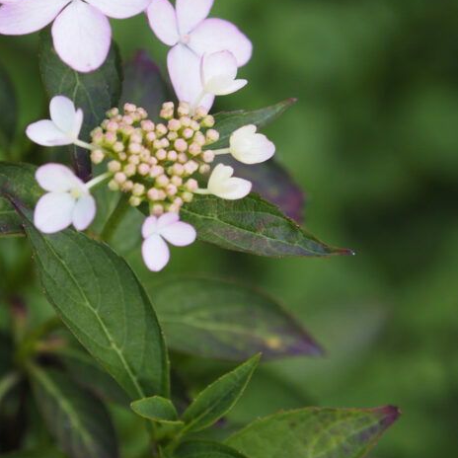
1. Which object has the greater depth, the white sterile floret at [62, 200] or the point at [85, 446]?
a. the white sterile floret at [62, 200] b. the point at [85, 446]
b
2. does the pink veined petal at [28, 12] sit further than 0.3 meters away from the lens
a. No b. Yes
a
